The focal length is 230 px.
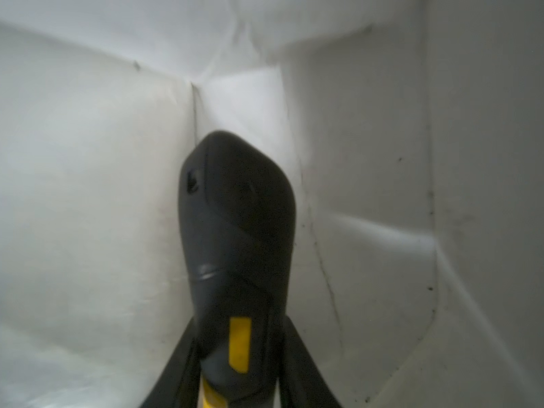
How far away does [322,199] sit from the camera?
0.161 m

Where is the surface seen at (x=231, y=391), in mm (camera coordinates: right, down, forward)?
(-13, 55, 72)

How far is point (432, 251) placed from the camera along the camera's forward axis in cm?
15.2

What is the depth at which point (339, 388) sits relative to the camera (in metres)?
0.180

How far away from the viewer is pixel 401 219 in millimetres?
152

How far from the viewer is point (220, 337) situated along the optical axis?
0.069 meters

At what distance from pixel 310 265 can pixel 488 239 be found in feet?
0.325

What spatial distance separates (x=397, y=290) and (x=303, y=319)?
67 millimetres

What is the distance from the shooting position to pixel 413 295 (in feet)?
0.519

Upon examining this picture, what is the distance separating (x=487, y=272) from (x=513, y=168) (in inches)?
2.16

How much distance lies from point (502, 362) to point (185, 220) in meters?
0.199

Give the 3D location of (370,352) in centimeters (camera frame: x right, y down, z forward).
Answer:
(6.7, 9.6, 17.1)

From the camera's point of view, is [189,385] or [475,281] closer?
[189,385]

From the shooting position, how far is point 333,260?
16.6 cm

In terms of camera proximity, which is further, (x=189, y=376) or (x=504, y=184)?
(x=504, y=184)

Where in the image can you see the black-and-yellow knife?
(236, 219)

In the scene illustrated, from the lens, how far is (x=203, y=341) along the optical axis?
0.229 feet

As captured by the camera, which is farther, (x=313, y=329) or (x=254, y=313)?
(x=313, y=329)
